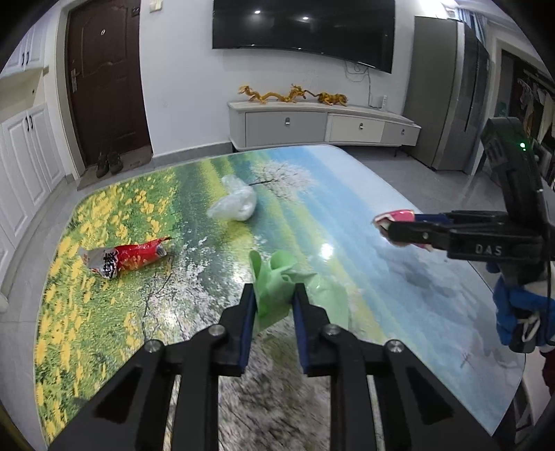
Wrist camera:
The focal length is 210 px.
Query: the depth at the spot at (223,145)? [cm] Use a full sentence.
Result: The spot at (223,145) has a depth from the camera of 147.8 cm.
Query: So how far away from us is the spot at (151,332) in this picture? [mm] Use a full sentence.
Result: Looking through the camera, the spot at (151,332) is about 149 mm away.
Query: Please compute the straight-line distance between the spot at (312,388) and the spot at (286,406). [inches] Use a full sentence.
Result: The distance from the spot at (312,388) to the spot at (286,406) is 0.9 in.
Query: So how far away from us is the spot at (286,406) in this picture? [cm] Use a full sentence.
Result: Along the camera's viewing axis, the spot at (286,406) is 11.4 cm out.
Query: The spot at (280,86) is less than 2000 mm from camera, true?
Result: yes
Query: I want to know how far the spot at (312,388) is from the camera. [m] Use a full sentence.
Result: The distance between the lens and the spot at (312,388) is 0.125 m.
